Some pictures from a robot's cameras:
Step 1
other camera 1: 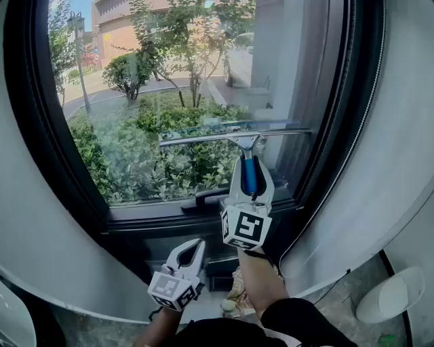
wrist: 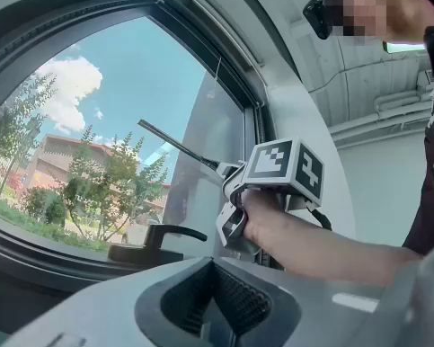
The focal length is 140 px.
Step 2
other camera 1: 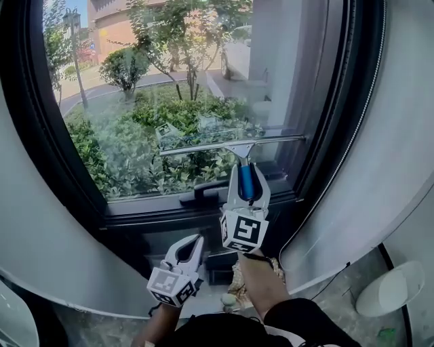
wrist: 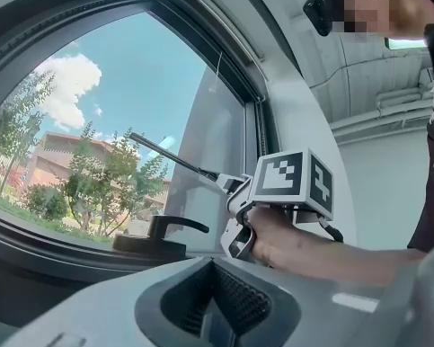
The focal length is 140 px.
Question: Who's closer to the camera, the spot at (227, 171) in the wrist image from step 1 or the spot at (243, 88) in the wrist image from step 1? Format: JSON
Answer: {"estimate": "spot at (227, 171) in the wrist image from step 1"}

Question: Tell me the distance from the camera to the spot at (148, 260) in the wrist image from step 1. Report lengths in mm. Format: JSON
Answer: {"estimate_mm": 150}

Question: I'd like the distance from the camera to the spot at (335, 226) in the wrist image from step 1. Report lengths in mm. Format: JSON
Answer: {"estimate_mm": 319}

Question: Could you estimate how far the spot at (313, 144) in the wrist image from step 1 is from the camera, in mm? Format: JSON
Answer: {"estimate_mm": 482}

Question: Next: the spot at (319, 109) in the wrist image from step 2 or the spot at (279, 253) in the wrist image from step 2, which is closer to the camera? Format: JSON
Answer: {"estimate": "spot at (279, 253) in the wrist image from step 2"}

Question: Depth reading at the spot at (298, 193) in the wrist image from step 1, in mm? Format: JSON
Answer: {"estimate_mm": 140}

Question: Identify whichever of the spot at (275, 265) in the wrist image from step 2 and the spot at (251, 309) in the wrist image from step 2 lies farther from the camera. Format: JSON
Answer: {"estimate": "spot at (275, 265) in the wrist image from step 2"}

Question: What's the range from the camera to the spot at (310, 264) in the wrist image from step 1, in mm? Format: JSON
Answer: {"estimate_mm": 109}

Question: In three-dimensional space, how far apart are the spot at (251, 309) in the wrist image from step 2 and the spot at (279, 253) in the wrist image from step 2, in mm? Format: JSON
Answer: {"estimate_mm": 94}

